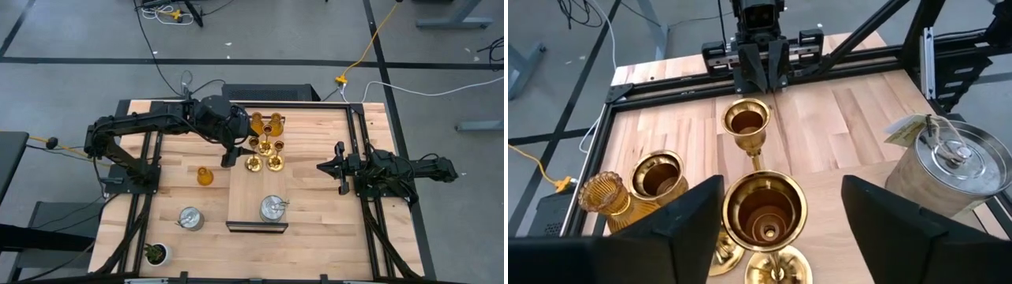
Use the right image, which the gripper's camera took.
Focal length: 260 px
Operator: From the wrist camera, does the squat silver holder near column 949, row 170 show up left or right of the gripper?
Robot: Right
